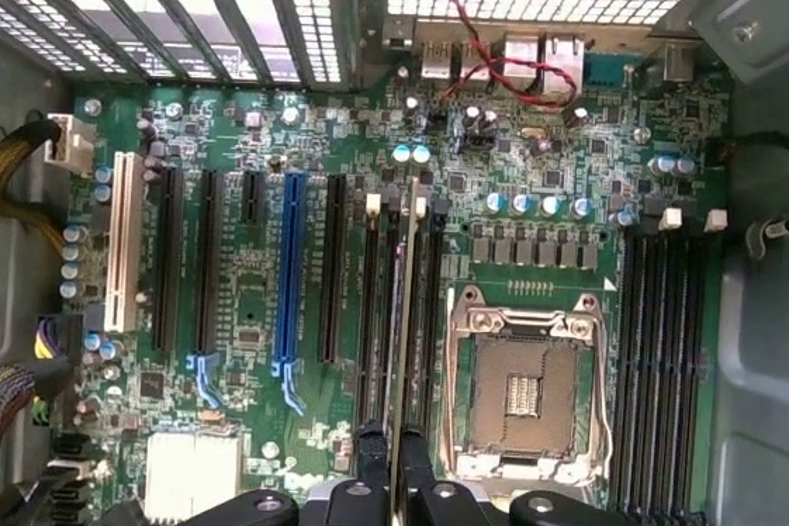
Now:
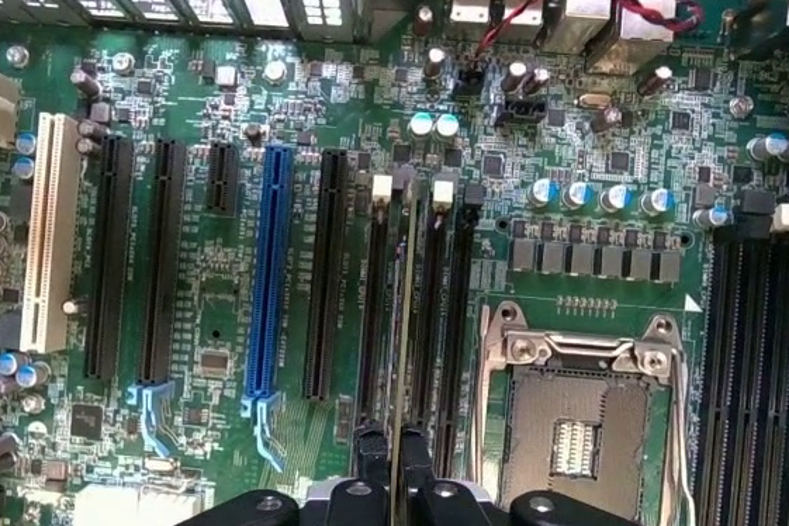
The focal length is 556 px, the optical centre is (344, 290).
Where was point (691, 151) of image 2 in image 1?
[606, 169]
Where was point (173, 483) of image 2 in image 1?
[220, 429]
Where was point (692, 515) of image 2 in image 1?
[610, 443]
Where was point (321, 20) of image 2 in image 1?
[324, 76]
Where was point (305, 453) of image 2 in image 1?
[320, 404]
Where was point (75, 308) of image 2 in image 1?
[144, 298]
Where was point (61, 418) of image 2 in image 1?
[132, 383]
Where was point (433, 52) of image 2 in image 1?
[409, 100]
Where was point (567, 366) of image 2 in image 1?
[516, 333]
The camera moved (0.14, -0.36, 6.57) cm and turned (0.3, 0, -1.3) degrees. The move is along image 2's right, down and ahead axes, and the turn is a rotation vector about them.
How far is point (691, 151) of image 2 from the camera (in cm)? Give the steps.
In image 1: (606, 169)
Lens distortion: small
Corrected for the turn = (606, 169) rotated by (-0.3, 0, 1.3) degrees = (608, 178)
Parallax in x = 608 - 691 = -83 px
Pixels from centre = 608 - 344 = 264 px
Depth = (focal length × move right - pixels from centre × move ahead) / parallax = (556 × 0.14 - 264 × 6.57) / (-83) = (77.84 - 1734.48) / (-83) = -1656.64 / (-83) = 20.0 cm
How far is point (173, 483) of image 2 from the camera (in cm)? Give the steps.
In image 1: (220, 429)
Lens distortion: small
Corrected for the turn = (220, 429) rotated by (-0.3, 0, 1.3) degrees = (217, 429)
Parallax in y = 429 - 483 = -54 px
Pixels from centre = 429 - 290 = 139 px
Depth = (focal length × move down - pixels from centre × move ahead) / parallax = (556 × (-0.36) - 139 × 6.57) / (-54) = (-200.16 - 913.23) / (-54) = -1113.39 / (-54) = 20.6 cm
